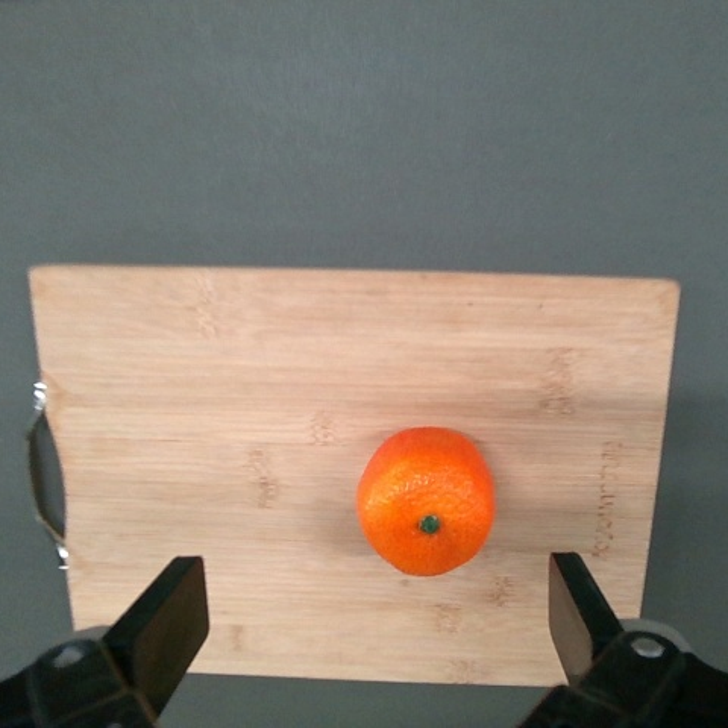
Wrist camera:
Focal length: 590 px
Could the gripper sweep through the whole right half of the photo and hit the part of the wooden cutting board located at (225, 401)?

no

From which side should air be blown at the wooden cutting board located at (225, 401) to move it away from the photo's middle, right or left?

right

